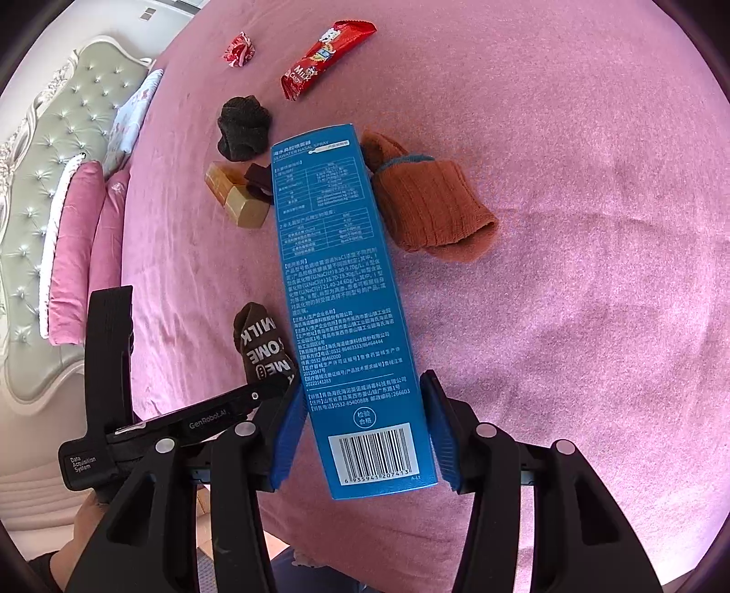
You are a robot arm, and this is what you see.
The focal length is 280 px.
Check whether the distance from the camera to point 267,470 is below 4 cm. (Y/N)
N.
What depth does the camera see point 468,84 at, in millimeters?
134 mm.
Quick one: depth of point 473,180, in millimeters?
142 mm.
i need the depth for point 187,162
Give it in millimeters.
349 mm.
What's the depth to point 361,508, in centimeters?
19.1 cm.
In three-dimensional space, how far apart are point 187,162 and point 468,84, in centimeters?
43.1 cm.
